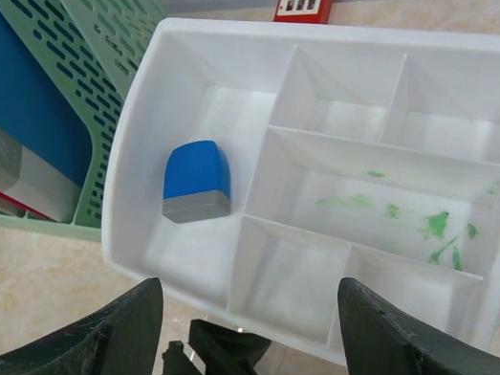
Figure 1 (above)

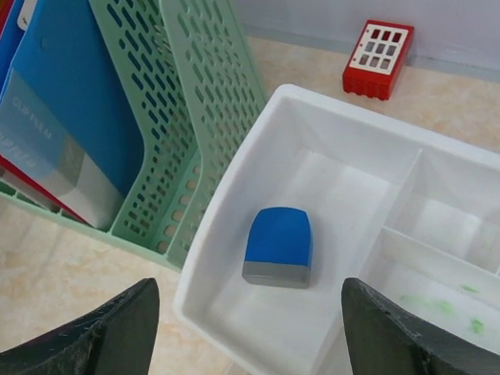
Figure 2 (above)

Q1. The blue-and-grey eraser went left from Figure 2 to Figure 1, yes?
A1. Yes

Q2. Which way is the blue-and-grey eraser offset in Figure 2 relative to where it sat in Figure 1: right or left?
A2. Right

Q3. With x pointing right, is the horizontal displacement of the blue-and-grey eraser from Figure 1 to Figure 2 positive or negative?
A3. Positive

